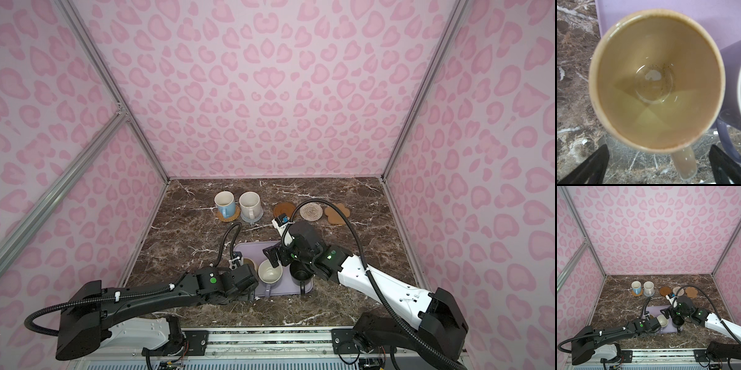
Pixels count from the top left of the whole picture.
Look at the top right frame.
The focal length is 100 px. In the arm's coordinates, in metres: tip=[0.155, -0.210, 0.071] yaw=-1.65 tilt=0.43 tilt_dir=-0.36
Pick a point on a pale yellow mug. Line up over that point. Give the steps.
Pale yellow mug: pixel (654, 79)
Spot straight below the gripper: (651, 124)
Error right in the picture ≈ 0.003 m
Error up in the picture ≈ 0.062 m
Picture right, in the arm's axes = (cos(yaw), sin(yaw)) = (cos(-1.65), sin(-1.65)) = (-0.079, -0.997)
Picture up, in the arm's axes = (-sin(yaw), cos(yaw)) = (0.997, -0.079)
Move = error right × picture right + error up × picture up = 0.003 × (-0.079, -0.997) + 0.062 × (0.997, -0.079) = (0.062, -0.008) m
New position = tip + move = (0.155, -0.210) + (0.062, -0.008) = (0.217, -0.218) m
Distance to move = √(0.062² + (-0.008)²) = 0.063 m
Lined up before moving (within 0.02 m)? 0.063 ≥ 0.02, so no
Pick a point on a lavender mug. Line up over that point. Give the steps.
Lavender mug: pixel (734, 66)
Spot straight below the gripper: (651, 124)
Error right in the picture ≈ 0.055 m
Error up in the picture ≈ 0.069 m
Picture right, in the arm's axes = (cos(yaw), sin(yaw)) = (cos(-1.65), sin(-1.65)) = (-0.079, -0.997)
Picture up, in the arm's axes = (-sin(yaw), cos(yaw)) = (0.997, -0.079)
Move = error right × picture right + error up × picture up = 0.055 × (-0.079, -0.997) + 0.069 × (0.997, -0.079) = (0.064, -0.060) m
New position = tip + move = (0.155, -0.210) + (0.064, -0.060) = (0.219, -0.270) m
Distance to move = √(0.064² + (-0.060)²) = 0.088 m
Lined up before moving (within 0.02 m)? 0.088 ≥ 0.02, so no
